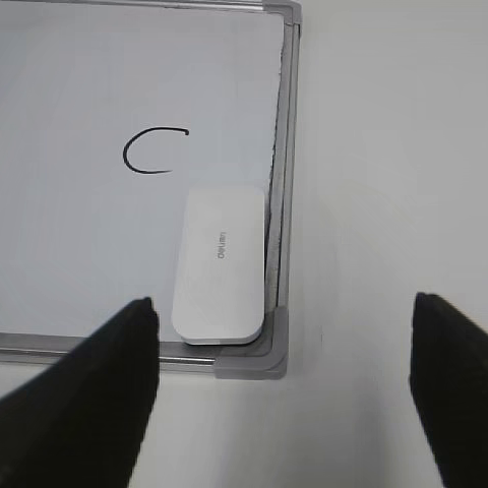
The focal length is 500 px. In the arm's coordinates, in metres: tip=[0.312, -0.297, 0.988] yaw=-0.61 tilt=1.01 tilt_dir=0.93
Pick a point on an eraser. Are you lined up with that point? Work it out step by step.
Eraser: pixel (220, 264)
Spot straight below the gripper: (259, 471)
Offset right in the picture ≈ -0.033 m
Offset up in the picture ≈ 0.147 m
Picture right, in the arm's axes = (cos(yaw), sin(yaw)) = (cos(-0.61), sin(-0.61)) = (0.820, -0.573)
Picture up, in the arm's axes = (-sin(yaw), cos(yaw)) = (0.573, 0.820)
Move = offset right * picture right + offset up * picture up = -0.033 * (0.820, -0.573) + 0.147 * (0.573, 0.820) = (0.057, 0.139) m
Target = tip + move = (0.312, -0.297) + (0.057, 0.139) = (0.369, -0.158) m
Length of the move = sqrt(0.057^2 + 0.139^2) = 0.150 m
Lined up (within 0.02 m)? 0.150 >= 0.02, so no
